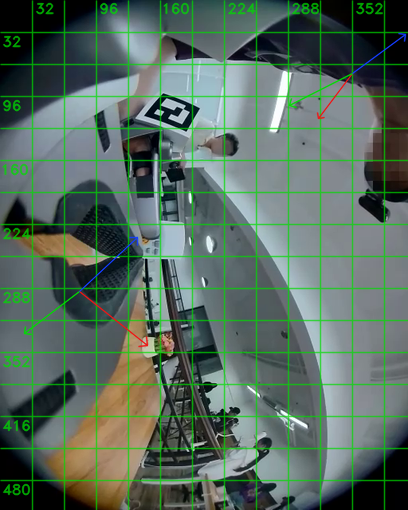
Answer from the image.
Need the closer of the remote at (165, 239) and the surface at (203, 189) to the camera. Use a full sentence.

Out of the remote at (165, 239) and the surface at (203, 189), closest to the camera is the remote at (165, 239).

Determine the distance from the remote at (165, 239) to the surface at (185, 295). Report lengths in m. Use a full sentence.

Measured point to point, the remote at (165, 239) and the surface at (185, 295) are 7.13 m apart.

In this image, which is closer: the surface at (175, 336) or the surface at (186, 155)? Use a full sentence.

For the surface at (175, 336) versus the surface at (186, 155), closer to the camera is the surface at (175, 336).

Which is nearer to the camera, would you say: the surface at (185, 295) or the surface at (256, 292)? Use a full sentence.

From the camera's viewpoint, the closer of the surface at (185, 295) and the surface at (256, 292) is the surface at (256, 292).

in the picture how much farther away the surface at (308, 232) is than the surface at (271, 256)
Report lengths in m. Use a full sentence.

The front-to-back separation from the surface at (271, 256) back to the surface at (308, 232) is 0.53 m.

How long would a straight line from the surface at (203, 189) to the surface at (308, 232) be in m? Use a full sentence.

Measured point to point, the surface at (203, 189) and the surface at (308, 232) are 5.60 m apart.

